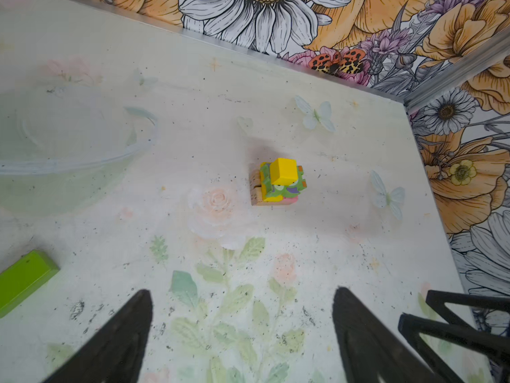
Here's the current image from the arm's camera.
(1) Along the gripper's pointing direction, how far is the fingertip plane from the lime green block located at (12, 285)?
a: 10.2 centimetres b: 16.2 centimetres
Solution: a: 10.2 centimetres
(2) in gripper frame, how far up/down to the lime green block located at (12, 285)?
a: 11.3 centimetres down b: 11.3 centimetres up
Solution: a: 11.3 centimetres down
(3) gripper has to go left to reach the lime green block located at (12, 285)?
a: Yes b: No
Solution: a: Yes
